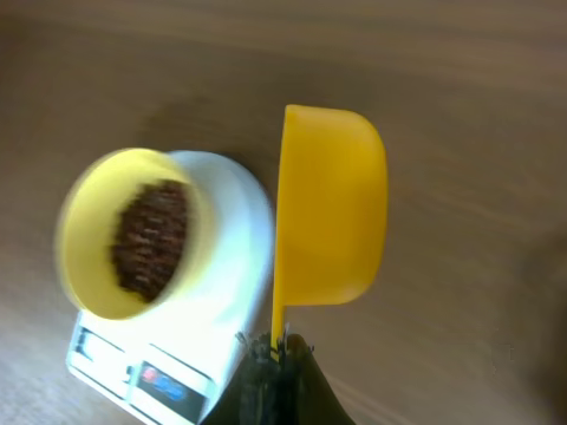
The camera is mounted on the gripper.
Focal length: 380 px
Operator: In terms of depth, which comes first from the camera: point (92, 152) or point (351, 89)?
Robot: Point (351, 89).
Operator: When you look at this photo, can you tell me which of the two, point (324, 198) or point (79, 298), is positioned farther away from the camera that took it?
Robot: Point (79, 298).
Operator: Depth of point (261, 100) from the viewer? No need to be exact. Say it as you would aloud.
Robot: Thirty-five centimetres.
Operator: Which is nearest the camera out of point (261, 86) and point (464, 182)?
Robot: Point (464, 182).
